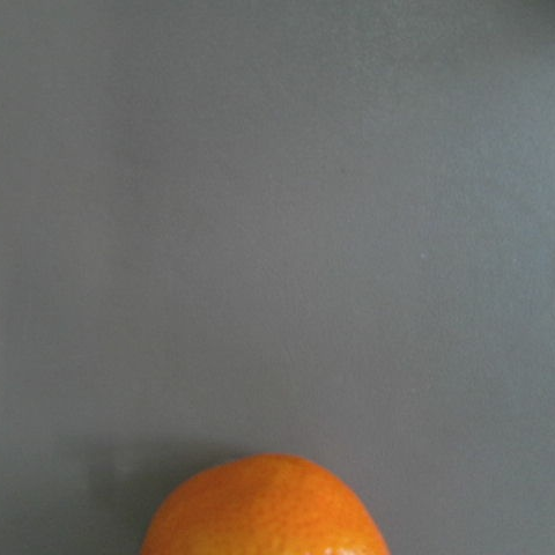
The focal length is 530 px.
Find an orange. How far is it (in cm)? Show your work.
Pixel: (259, 503)
Edges: (162, 504), (362, 504)
Apparent size = 362 − 162 = 200 px
Real size ≈ 5.6 cm
Depth = focal length × real size ÷ apparent size = 530 × 5.6 ÷ 200 = 14.8 cm
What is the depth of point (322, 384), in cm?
17.1
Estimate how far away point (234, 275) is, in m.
0.173
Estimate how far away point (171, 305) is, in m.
0.175
